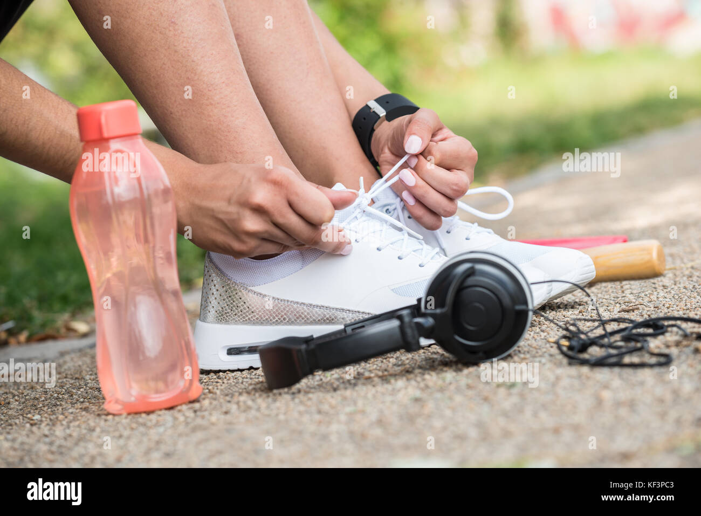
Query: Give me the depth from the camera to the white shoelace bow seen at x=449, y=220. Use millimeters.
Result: Roughly 842 millimeters from the viewpoint.
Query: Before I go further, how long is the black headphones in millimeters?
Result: My estimate is 176 millimeters.
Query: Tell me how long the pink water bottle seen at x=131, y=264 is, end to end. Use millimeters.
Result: 202 millimeters, roughly.
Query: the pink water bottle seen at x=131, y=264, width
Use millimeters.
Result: Roughly 57 millimeters.
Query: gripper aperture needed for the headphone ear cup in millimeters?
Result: Roughly 70 millimeters.
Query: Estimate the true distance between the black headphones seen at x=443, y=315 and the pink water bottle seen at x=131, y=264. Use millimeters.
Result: The distance is about 205 millimeters.
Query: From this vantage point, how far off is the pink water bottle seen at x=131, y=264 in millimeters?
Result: The camera is 678 millimeters from the pink water bottle seen at x=131, y=264.
